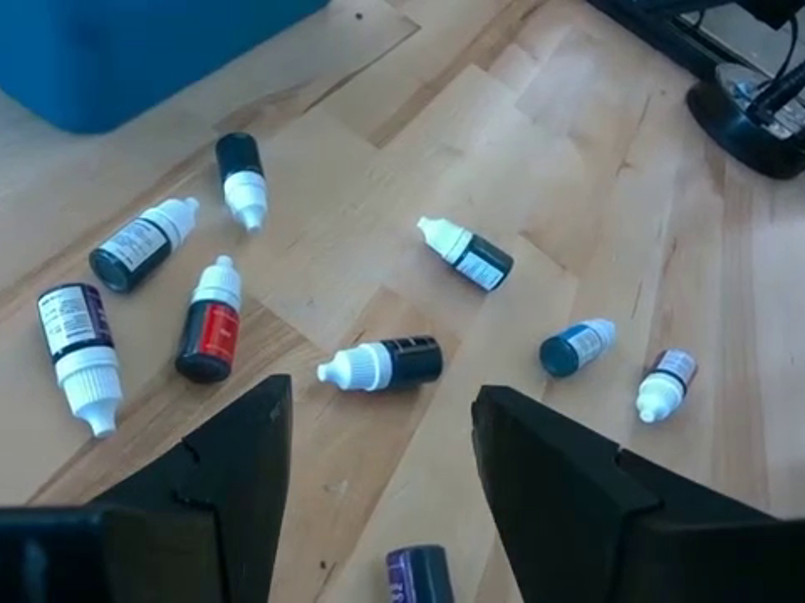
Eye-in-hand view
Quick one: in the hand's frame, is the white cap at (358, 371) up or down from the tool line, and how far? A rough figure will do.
down: 4 cm
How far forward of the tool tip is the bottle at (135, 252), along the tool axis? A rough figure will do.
around 9 cm
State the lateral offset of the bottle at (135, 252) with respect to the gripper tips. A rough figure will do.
left: 8 cm
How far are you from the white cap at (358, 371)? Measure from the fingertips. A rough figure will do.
around 9 cm
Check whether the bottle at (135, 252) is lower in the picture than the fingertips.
no
